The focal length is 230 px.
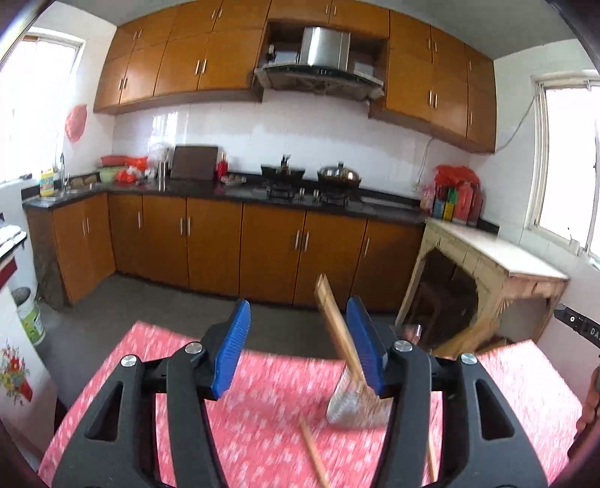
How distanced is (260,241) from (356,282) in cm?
68.1

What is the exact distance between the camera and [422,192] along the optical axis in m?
1.82

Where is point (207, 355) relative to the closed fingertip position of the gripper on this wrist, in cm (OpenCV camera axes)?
(-3.5, 0.7, -5.5)

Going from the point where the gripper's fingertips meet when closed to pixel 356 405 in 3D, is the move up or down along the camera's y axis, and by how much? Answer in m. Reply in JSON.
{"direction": "down", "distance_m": 0.200}

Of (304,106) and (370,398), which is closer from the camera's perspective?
(370,398)

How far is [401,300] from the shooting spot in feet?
5.10

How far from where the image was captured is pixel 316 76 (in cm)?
118.8

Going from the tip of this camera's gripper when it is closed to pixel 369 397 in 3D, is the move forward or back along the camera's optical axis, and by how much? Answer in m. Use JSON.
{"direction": "forward", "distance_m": 0.135}

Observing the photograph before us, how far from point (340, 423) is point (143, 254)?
169.9 centimetres

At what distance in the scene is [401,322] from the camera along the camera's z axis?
1.49 m

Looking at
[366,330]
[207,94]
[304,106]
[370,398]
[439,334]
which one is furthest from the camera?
[304,106]

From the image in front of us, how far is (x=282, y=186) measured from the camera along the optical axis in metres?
1.53

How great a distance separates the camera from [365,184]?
181.9 cm

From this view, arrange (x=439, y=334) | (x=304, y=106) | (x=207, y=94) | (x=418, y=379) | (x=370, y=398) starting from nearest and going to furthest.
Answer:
1. (x=418, y=379)
2. (x=370, y=398)
3. (x=439, y=334)
4. (x=207, y=94)
5. (x=304, y=106)

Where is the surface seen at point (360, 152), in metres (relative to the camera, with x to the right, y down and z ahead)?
(0.496, -0.739, 1.734)

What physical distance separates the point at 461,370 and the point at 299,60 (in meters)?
1.77

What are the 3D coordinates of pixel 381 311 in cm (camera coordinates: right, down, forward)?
(60.5, 49.7, 159.1)

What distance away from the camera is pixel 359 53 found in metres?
1.42

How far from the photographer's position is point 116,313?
1.09 meters

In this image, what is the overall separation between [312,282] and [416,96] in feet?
4.95

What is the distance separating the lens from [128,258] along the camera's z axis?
57.37 inches

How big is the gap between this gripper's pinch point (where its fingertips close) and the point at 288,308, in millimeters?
1525

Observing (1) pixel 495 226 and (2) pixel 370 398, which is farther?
(1) pixel 495 226

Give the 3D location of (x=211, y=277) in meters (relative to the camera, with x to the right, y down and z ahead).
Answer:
(-0.602, 0.231, 1.492)

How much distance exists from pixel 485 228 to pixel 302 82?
182.9 cm

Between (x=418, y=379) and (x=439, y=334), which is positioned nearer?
(x=418, y=379)

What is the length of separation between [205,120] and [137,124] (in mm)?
783
